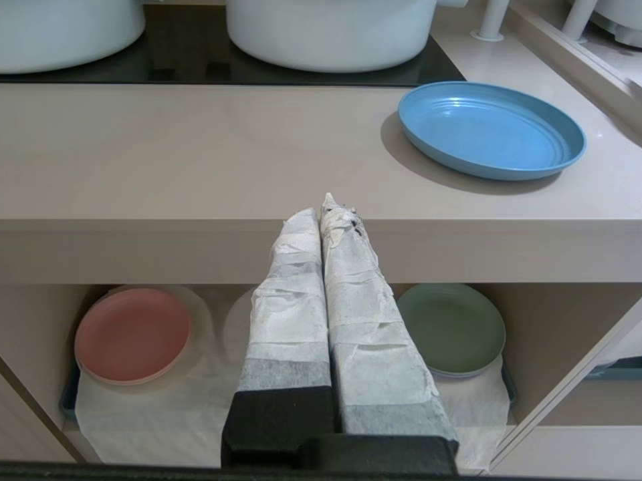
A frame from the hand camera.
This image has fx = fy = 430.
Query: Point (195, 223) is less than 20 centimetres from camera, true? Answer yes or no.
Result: no
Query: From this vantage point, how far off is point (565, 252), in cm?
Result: Its depth is about 43.8 centimetres.
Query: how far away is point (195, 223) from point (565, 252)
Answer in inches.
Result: That's roughly 14.0 inches.
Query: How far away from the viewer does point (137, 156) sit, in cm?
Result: It's roughly 42.4 centimetres from the lens.
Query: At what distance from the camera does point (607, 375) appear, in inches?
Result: 32.9 inches from the camera.
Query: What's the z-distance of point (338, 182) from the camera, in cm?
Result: Its depth is about 41.8 centimetres.
